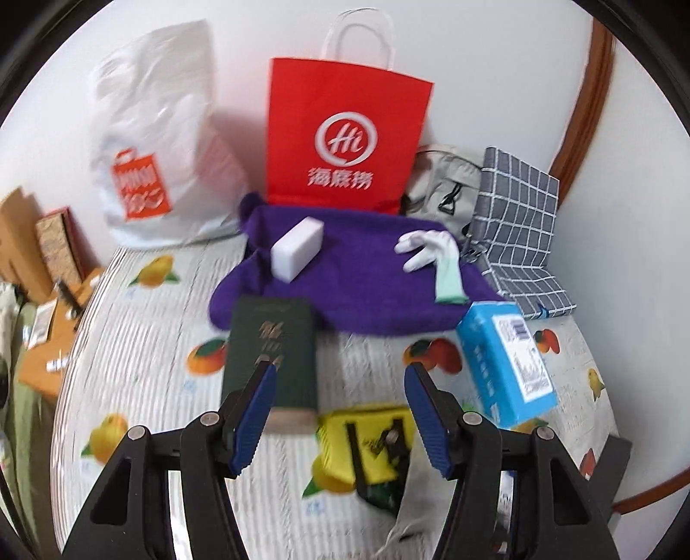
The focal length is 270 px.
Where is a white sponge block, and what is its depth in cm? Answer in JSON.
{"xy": [293, 251], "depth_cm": 31.3}
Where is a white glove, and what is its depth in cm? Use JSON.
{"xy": [439, 246], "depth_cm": 34.1}
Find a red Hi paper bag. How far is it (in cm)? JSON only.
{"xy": [343, 125], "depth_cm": 31.0}
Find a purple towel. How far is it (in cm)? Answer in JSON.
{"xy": [355, 284], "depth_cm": 35.6}
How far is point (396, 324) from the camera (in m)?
0.301
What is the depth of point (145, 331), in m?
0.259
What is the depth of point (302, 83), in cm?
25.6
